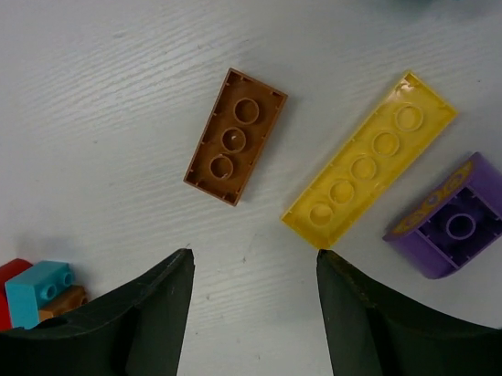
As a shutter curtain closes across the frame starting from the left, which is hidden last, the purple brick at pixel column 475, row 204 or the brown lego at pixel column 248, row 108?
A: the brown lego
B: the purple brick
B
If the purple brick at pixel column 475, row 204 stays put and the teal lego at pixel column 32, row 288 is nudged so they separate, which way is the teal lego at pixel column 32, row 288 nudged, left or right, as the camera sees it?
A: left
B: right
A
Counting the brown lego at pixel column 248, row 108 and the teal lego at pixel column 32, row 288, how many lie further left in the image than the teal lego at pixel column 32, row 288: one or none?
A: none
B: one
A
